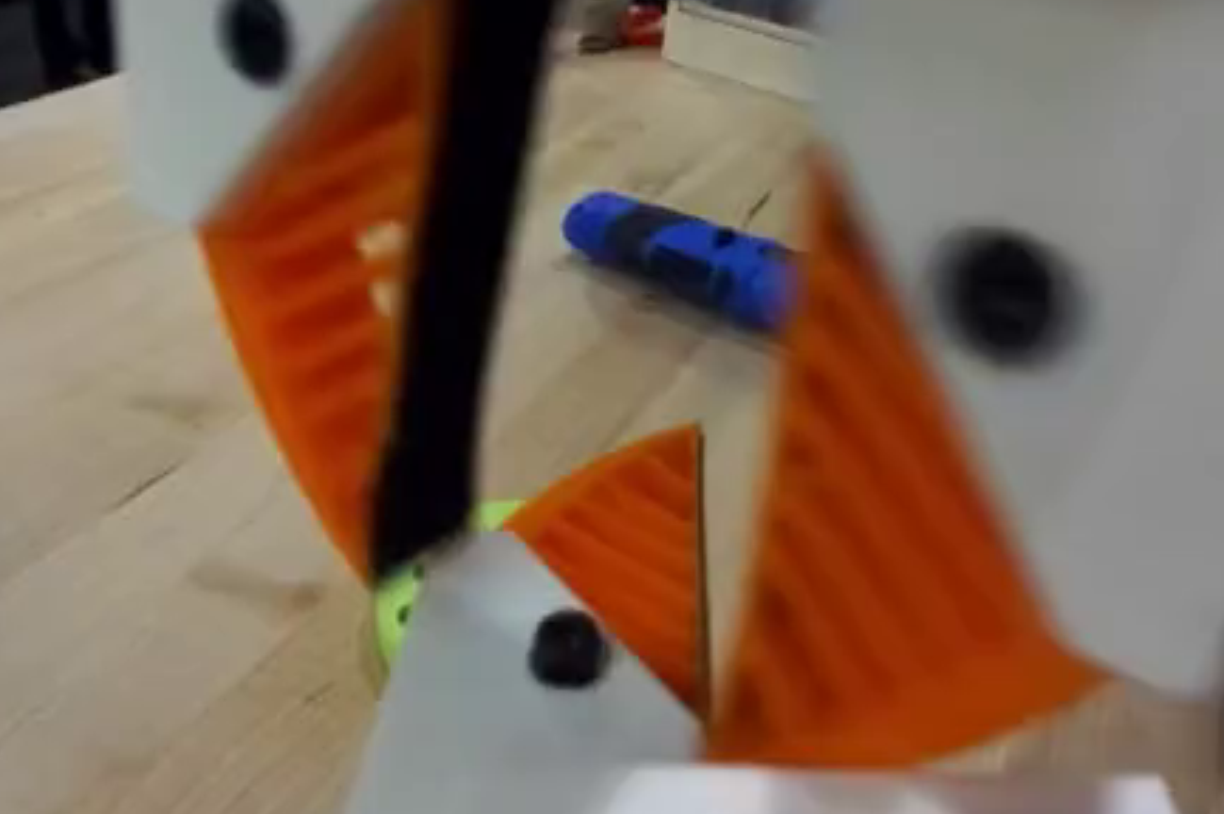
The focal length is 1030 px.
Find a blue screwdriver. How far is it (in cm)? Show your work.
Pixel: (682, 258)
Opposite edges: (665, 295), (689, 216)
Size in the image = √((689 - 665)² + (295 - 216)²) = 83 px
Physical size ≈ 4.4 cm
Depth = focal length · physical size / size in the image = 1030 · 4.4 / 83 = 54.6 cm
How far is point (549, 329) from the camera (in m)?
0.52
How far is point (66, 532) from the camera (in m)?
0.37
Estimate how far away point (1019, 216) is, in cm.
6.0
